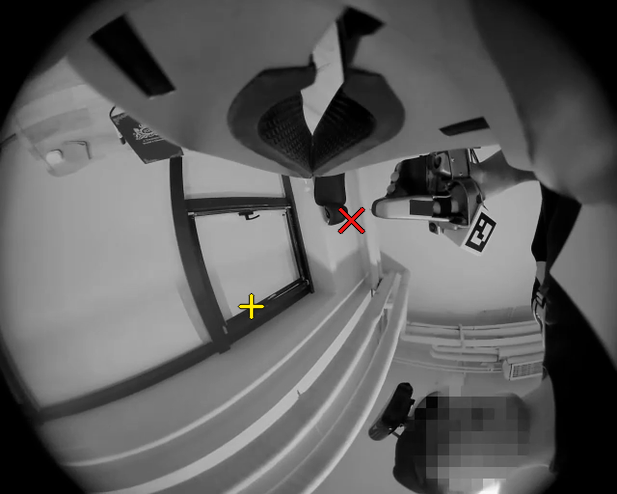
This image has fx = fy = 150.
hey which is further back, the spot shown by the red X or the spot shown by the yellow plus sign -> the spot shown by the red X
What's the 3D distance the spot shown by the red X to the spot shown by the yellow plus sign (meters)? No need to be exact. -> approximately 1.4 meters
